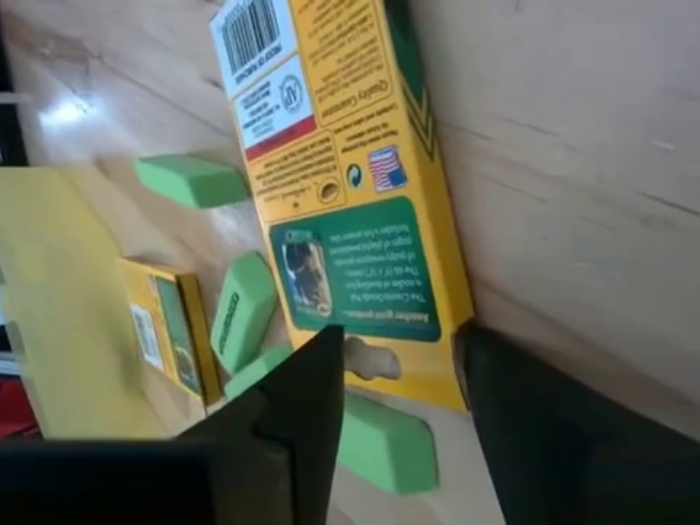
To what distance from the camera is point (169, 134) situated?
21.4cm

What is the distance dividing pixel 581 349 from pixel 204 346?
0.191 meters

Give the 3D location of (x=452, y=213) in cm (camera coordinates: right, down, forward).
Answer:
(2.3, -1.1, 10.5)

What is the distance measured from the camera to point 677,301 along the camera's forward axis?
76 millimetres

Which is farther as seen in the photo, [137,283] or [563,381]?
[137,283]

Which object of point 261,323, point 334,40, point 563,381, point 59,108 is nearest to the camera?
point 563,381

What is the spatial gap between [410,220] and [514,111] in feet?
0.099

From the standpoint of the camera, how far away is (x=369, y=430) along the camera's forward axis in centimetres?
13.6

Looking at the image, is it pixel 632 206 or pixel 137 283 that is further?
pixel 137 283

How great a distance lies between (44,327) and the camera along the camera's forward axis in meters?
0.313

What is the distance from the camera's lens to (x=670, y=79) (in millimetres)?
69

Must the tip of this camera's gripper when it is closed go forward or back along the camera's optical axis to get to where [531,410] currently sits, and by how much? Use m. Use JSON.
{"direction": "back", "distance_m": 0.039}

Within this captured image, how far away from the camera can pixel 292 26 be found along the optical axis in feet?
0.378

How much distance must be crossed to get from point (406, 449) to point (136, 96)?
206 millimetres

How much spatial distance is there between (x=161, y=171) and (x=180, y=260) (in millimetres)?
79

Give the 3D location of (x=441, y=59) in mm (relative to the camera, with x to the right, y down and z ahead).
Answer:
(19, -42, 97)

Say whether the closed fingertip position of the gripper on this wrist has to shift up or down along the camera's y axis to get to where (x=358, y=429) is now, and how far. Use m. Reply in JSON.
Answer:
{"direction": "down", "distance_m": 0.031}

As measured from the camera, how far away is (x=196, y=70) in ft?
0.586

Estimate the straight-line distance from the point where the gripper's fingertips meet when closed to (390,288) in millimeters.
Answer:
14

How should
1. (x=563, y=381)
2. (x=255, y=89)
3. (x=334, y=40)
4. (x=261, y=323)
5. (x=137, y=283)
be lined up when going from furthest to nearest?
(x=137, y=283) > (x=261, y=323) > (x=255, y=89) > (x=334, y=40) > (x=563, y=381)

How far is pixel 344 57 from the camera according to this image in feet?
0.342

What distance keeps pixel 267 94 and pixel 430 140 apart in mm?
53

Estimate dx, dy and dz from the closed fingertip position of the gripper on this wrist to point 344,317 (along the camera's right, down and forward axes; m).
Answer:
(-0.014, -0.004, 0.021)

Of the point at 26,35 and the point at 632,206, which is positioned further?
the point at 26,35

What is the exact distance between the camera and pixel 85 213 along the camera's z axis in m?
0.359

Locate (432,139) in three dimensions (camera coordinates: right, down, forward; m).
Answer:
(0.018, -0.027, 0.102)

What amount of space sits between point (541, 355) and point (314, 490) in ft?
0.178
